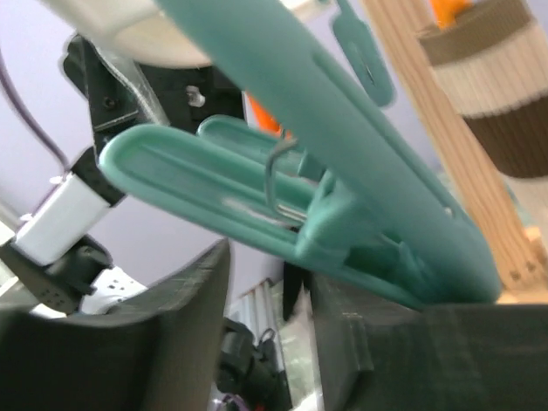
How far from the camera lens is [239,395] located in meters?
0.536

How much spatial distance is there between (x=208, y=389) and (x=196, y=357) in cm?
2.1

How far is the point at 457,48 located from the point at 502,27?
25 mm

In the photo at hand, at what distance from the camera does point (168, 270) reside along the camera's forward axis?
0.830 m

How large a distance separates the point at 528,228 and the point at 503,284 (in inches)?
3.16

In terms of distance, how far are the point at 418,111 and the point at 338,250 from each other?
29.9cm

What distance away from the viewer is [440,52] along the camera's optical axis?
0.745 ft

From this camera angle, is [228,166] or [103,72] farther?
[103,72]

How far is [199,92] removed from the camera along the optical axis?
23.6 centimetres

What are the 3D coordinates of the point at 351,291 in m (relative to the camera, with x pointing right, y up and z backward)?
(0.020, -0.022, -0.089)

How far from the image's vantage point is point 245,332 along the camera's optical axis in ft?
1.783

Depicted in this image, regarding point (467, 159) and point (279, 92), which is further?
point (467, 159)

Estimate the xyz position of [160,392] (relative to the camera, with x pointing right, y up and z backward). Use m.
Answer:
(-0.023, -0.038, -0.069)

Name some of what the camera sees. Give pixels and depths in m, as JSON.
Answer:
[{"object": "wooden post", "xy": [430, 119], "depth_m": 0.347}, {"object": "brown-striped sock", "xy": [496, 92], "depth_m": 0.222}, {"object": "teal peg", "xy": [343, 202], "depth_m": 0.093}]

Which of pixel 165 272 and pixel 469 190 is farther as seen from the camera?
pixel 165 272

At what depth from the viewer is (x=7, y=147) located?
0.682 m

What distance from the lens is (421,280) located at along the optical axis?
104mm

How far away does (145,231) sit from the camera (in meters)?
0.788
